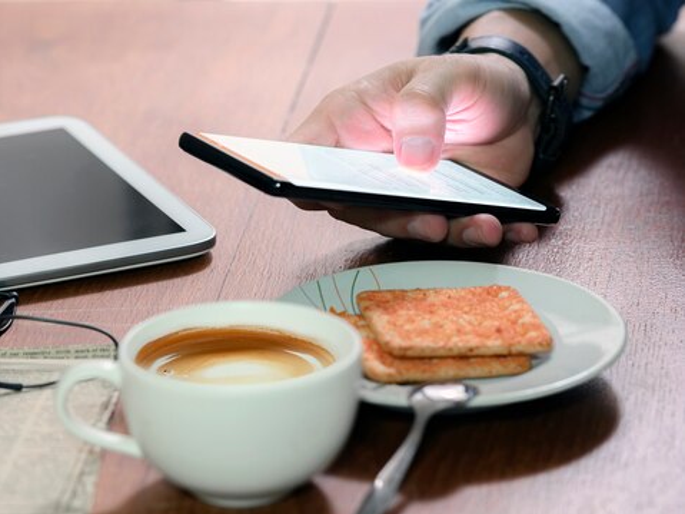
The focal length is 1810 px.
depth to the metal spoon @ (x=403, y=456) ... 68 centimetres
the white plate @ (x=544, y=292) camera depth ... 79 centimetres
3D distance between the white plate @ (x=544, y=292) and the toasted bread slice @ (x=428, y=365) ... 10 centimetres
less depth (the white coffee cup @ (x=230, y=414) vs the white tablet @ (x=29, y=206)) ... the white coffee cup
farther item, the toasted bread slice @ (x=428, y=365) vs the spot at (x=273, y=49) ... the spot at (x=273, y=49)
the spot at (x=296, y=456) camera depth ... 64 centimetres
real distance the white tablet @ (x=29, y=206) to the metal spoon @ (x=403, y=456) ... 32 centimetres
